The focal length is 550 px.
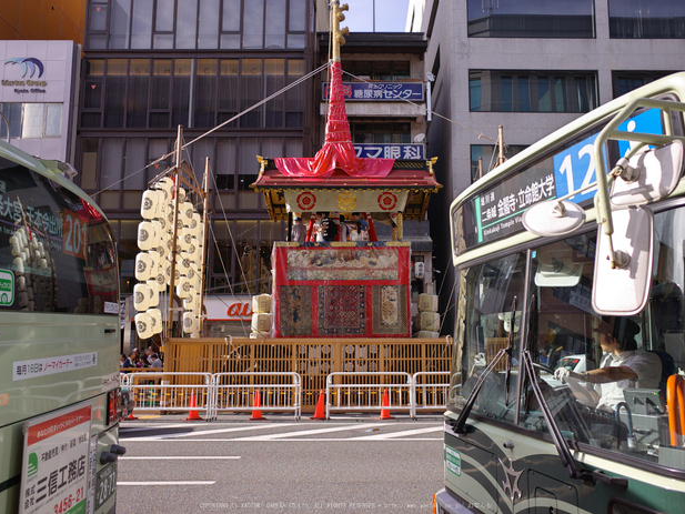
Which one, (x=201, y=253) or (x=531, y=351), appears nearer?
(x=531, y=351)

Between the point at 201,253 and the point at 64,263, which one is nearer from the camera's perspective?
the point at 64,263

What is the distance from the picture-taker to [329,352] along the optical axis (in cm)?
1349

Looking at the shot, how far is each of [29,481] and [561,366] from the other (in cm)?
283

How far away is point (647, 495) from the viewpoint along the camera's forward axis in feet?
6.90

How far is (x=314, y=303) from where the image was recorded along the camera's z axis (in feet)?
47.3

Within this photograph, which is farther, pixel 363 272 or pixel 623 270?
pixel 363 272

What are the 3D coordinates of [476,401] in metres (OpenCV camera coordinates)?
(0.88, 0.95, 3.62)

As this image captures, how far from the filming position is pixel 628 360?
96.3 inches

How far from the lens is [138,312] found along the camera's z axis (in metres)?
16.6

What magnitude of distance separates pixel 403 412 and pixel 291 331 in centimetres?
354

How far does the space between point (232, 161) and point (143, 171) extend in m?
4.17

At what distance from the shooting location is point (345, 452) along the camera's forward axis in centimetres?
791

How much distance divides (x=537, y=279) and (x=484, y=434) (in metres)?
1.03

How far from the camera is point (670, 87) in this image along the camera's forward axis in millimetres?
2212

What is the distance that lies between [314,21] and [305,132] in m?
5.86

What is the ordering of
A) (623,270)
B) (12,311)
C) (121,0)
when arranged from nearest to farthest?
1. (623,270)
2. (12,311)
3. (121,0)

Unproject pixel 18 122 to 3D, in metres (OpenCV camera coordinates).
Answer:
(-15.16, -6.28, 25.84)

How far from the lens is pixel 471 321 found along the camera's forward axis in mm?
3861

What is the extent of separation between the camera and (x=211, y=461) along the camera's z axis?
743 cm

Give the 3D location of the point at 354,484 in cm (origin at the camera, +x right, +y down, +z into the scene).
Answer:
(14, 254, 614)

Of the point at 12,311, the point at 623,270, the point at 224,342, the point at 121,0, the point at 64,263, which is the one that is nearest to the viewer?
the point at 623,270

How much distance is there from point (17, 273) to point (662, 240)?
317 centimetres
